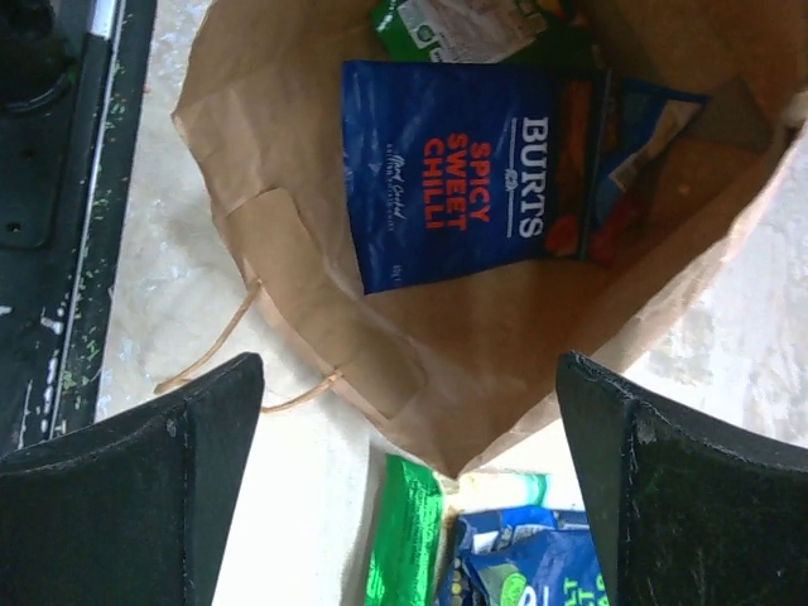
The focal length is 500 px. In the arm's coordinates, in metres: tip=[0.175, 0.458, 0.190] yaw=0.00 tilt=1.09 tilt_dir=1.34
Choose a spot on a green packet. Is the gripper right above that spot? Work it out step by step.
Green packet: pixel (543, 32)
Where the gripper would land: (302, 374)
Error right in the image ≈ 0.141 m
Error up in the image ≈ 0.226 m
Image right, in the arm's axes = (cos(yaw), sin(yaw)) = (cos(0.00), sin(0.00)) = (1.000, 0.000)
Image up, in the arm's axes = (-sin(yaw), cos(yaw)) = (0.000, 1.000)
Move = error right × image right + error up × image up = 0.141 × (1.000, 0.000) + 0.226 × (0.000, 1.000) = (0.141, 0.226) m
Target = tip + move = (0.175, 0.458) + (0.141, 0.226) = (0.316, 0.684) m
Length of the move = √(0.141² + 0.226²) = 0.266 m
Lined up (within 0.02 m)? 0.266 ≥ 0.02, so no
